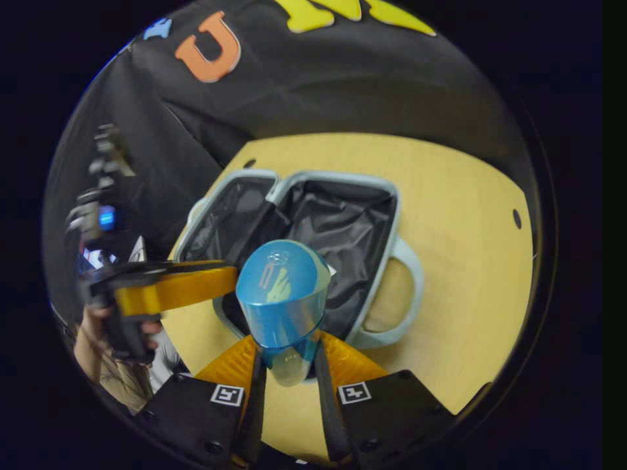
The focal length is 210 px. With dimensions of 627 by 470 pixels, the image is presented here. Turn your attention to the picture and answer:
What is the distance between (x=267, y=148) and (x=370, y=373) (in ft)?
2.24

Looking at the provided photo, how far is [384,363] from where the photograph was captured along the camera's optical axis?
0.23m

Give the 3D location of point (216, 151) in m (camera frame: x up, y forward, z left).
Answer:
(0.312, 0.565, 0.304)

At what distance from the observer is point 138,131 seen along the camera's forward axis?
38.6cm

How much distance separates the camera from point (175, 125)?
41.3 cm

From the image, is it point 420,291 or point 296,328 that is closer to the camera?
point 296,328

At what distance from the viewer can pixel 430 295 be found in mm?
249

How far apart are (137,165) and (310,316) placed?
0.84 meters

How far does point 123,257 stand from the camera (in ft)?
2.53

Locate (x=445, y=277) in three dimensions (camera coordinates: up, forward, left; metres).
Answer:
(-0.068, 0.252, -0.194)

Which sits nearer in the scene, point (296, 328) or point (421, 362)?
point (296, 328)

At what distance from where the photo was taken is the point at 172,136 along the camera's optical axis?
1.466ft

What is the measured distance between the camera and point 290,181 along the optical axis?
40.2cm

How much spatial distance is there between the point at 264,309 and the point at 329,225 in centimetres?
31.4

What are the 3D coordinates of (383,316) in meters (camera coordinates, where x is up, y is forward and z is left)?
(-0.131, 0.267, -0.104)

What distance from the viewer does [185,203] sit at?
2.514 feet

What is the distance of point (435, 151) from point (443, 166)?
0.194 feet

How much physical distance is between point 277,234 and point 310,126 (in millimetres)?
346

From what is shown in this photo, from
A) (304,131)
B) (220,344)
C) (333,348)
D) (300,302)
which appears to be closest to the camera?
(300,302)

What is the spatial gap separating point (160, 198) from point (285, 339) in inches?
36.65

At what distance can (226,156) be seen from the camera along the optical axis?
0.59 m

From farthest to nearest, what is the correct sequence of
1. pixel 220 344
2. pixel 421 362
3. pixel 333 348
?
1. pixel 220 344
2. pixel 421 362
3. pixel 333 348

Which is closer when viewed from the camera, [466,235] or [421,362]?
[421,362]
